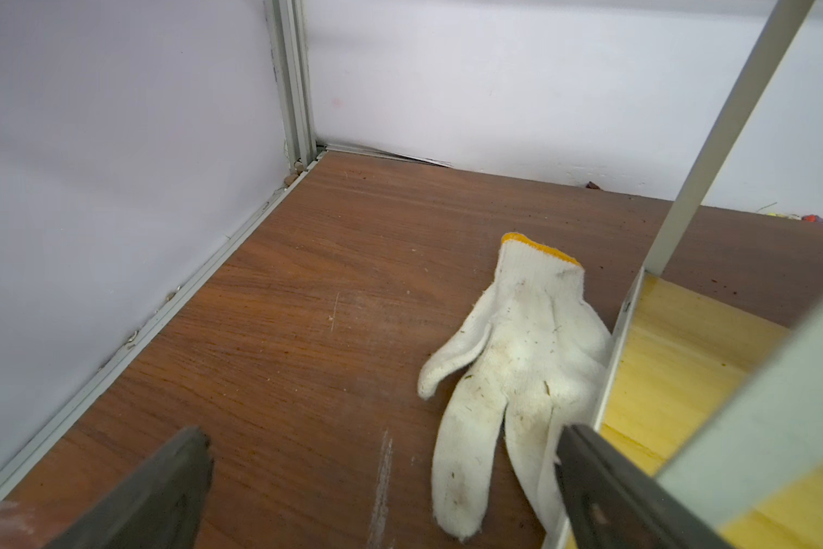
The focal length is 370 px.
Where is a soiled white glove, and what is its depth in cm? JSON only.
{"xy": [518, 367], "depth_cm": 21.9}
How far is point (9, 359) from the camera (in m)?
0.234
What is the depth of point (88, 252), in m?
0.271
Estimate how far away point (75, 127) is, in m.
0.250
